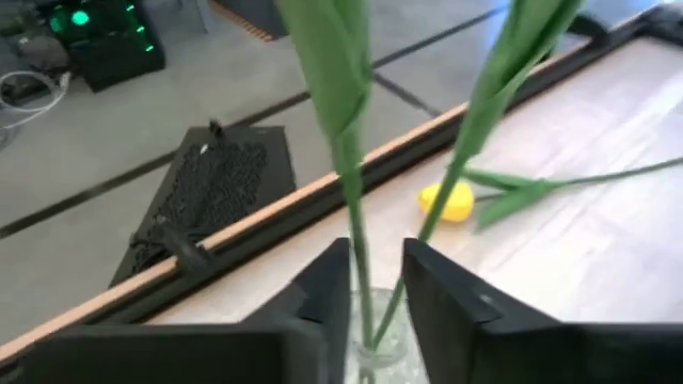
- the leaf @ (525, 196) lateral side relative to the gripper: Right.
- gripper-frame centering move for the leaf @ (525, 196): 15.7 centimeters to the right / 5.5 centimeters down.
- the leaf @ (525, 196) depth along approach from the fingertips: 20.4 centimeters.
